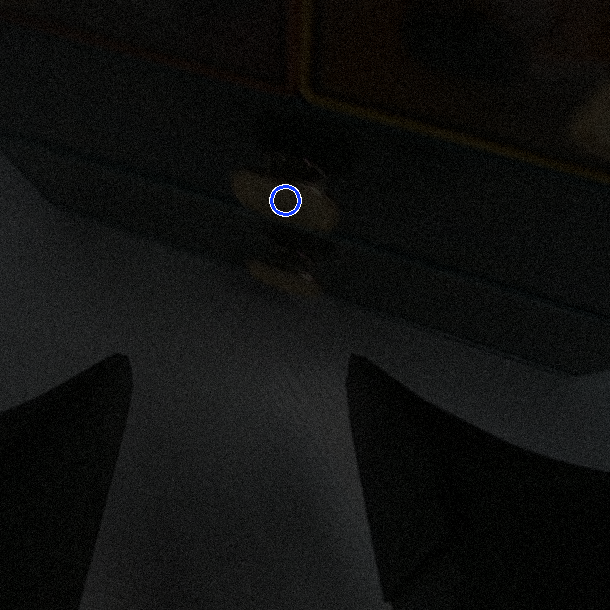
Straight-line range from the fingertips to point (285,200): 6.3 cm.
